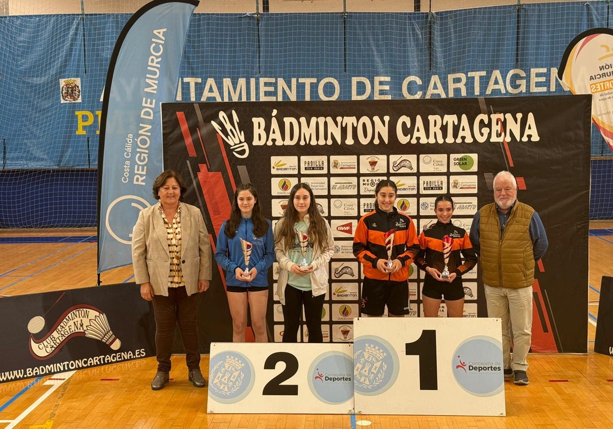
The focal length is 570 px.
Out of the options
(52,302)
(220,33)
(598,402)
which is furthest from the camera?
(220,33)

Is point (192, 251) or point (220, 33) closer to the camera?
point (192, 251)

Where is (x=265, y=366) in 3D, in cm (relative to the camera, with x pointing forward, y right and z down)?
(437, -31, 116)

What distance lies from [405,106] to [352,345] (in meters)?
2.35

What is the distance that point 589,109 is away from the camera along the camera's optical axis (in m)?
5.33

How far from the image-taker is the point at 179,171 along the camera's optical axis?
18.2 ft

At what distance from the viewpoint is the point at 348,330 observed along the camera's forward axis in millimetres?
5613

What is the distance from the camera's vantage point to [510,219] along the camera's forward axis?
4.66 metres

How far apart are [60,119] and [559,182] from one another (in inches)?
439

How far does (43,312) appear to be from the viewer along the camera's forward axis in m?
5.12

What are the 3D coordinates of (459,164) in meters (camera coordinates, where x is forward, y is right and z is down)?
(5.45, 1.46, -0.48)

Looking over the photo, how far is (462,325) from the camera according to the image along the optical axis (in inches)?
171

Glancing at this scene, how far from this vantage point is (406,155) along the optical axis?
546cm

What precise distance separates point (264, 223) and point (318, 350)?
1157 mm

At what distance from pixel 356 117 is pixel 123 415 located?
3.26 metres

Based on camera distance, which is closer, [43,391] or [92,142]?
[43,391]

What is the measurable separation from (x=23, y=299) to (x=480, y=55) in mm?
10210

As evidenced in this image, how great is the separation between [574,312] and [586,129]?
5.67 ft

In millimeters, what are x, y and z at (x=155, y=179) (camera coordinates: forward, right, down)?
(5891, -1565, -367)

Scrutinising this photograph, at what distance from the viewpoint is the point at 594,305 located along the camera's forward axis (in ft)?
23.1

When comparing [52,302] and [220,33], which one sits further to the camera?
[220,33]

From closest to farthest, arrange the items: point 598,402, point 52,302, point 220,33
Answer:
point 598,402, point 52,302, point 220,33

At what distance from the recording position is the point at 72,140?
1298cm
